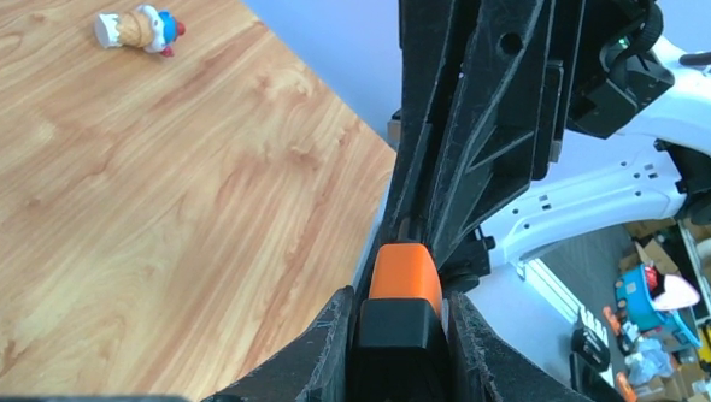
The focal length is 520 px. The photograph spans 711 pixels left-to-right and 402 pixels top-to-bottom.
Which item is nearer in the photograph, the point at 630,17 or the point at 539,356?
the point at 630,17

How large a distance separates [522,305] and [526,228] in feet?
1.173

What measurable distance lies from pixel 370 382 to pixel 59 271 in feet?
1.113

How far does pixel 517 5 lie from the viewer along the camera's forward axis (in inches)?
6.83

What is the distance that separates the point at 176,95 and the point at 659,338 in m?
3.833

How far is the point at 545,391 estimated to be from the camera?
0.073 metres

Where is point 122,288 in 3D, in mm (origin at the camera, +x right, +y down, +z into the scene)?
(-172, 66, 401)

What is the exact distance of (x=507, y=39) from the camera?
0.583 feet

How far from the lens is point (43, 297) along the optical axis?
0.362 m

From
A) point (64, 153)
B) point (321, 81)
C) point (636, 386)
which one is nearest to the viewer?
point (64, 153)

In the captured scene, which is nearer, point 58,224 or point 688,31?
point 58,224

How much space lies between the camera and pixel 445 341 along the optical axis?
0.121 meters

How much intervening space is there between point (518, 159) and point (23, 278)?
12.97 inches

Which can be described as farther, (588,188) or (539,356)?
(539,356)

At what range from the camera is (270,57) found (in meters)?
0.683

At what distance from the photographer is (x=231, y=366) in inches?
16.69

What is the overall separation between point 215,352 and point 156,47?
0.297 metres

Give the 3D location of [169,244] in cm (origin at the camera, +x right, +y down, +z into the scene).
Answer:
(-15.3, 3.7, 44.6)

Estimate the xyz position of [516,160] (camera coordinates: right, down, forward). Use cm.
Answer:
(6.6, -1.6, 20.9)

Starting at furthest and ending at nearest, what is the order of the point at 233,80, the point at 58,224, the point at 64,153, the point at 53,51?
the point at 233,80, the point at 53,51, the point at 64,153, the point at 58,224

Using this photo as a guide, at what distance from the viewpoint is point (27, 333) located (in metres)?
0.345

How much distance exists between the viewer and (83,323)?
14.56 inches

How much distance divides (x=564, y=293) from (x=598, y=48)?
76.6 cm
